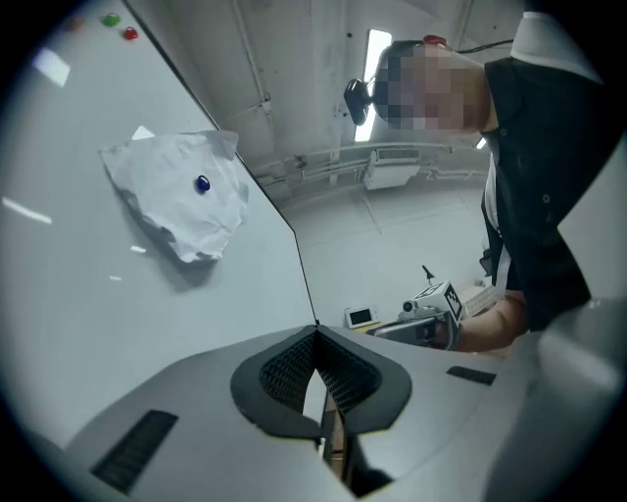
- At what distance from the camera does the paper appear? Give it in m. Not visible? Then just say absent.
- Close to 0.17 m.
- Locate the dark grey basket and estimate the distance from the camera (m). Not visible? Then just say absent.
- absent
